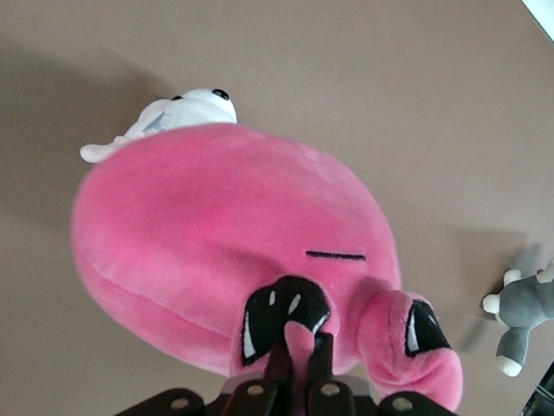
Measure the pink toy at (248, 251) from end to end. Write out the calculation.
True span ~ 15.3 cm
Endpoints: (73, 225), (399, 275)
Span in pixels = sqrt((399 - 73)**2 + (275 - 225)**2) = 330 px
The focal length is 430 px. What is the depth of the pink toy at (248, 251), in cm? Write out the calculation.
Distance = focal length * true span / span in pixels = 430 * 15.3 / 330 = 19.9 cm
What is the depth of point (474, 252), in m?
0.843
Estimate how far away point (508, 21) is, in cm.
68.5
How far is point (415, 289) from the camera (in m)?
0.800
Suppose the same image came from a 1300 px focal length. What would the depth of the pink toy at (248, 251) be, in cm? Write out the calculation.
Distance = focal length * true span / span in pixels = 1300 * 15.3 / 330 = 60.3 cm
